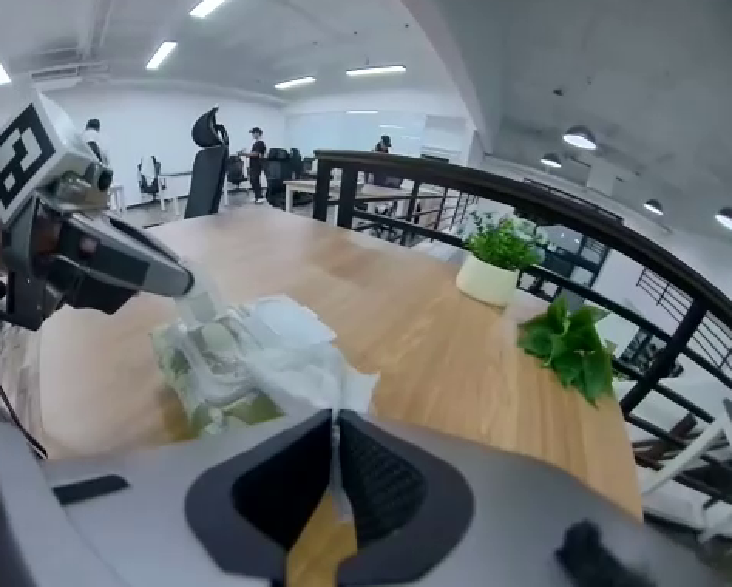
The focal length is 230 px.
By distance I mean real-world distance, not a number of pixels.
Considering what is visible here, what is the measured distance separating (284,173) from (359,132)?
2600 mm

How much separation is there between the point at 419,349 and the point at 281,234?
519 millimetres

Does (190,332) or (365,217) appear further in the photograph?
(365,217)

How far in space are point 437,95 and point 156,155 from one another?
20.599 feet

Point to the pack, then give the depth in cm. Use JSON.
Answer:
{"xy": [207, 359], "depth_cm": 14.8}

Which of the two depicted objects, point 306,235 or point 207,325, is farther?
point 306,235

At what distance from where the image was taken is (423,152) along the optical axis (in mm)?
4572

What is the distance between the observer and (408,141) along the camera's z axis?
4.550 meters

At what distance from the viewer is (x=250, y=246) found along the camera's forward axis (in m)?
0.522

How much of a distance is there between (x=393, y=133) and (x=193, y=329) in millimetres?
5701

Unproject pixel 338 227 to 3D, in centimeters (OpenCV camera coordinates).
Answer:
(-8.8, -22.1, 76.4)

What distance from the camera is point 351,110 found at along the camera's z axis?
181.76 inches

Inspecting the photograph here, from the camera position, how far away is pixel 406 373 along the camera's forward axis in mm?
271

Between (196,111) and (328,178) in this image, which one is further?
(196,111)

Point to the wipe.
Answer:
(300, 368)

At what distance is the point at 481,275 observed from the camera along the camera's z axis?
1.513 feet

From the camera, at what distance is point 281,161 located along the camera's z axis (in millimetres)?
3139

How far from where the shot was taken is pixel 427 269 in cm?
56.5

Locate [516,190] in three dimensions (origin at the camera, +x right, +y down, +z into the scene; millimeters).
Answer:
(448, -299, 609)
